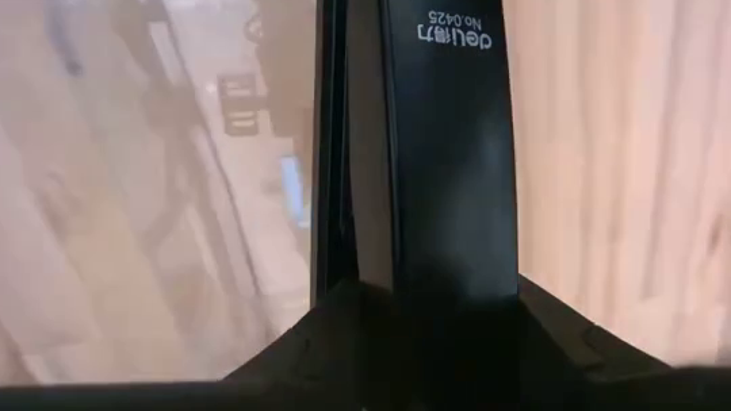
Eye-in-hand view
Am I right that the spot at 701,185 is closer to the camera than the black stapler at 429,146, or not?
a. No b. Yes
a
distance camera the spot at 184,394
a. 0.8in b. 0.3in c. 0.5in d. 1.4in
d
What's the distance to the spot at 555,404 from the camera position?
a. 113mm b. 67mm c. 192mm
b
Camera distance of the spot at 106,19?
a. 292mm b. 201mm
b
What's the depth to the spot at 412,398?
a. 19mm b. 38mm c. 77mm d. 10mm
c
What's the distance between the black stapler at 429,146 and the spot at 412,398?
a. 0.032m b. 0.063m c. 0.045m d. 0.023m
c
